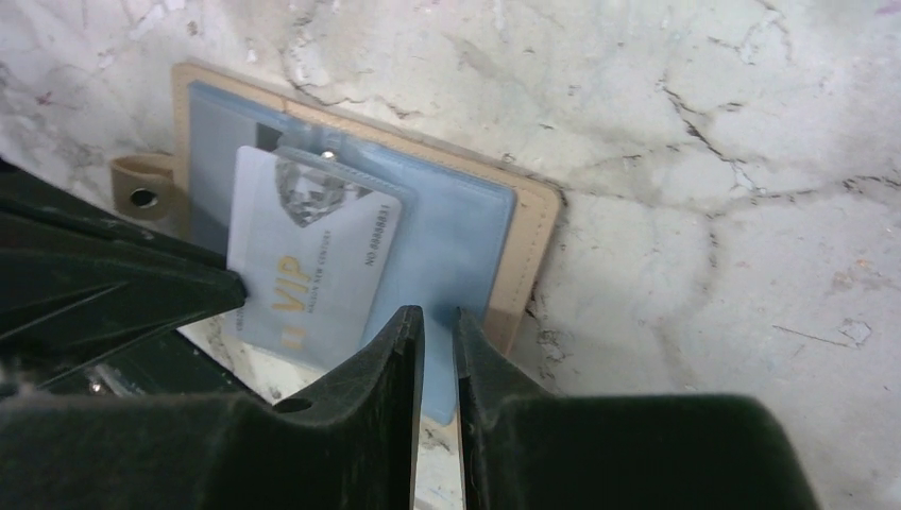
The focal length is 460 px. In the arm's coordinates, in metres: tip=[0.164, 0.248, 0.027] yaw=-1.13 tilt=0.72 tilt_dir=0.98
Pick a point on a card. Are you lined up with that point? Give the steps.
Card: pixel (313, 222)
Going straight down, the gripper lands at: (457, 299)
Error right in the image ~ -0.044 m
Error up in the image ~ 0.029 m
Image right, in the arm's axes = (cos(yaw), sin(yaw)) = (cos(-1.13), sin(-1.13)) = (0.427, -0.904)
Image up, in the arm's axes = (-sin(yaw), cos(yaw)) = (0.904, 0.427)
Move = error right * image right + error up * image up = -0.044 * (0.427, -0.904) + 0.029 * (0.904, 0.427) = (0.007, 0.052) m
Goal = tip + move = (0.164, 0.248) + (0.007, 0.052) = (0.171, 0.300) m
Distance to move = sqrt(0.007**2 + 0.052**2) = 0.052 m
Lined up (within 0.02 m)? 0.052 >= 0.02, so no
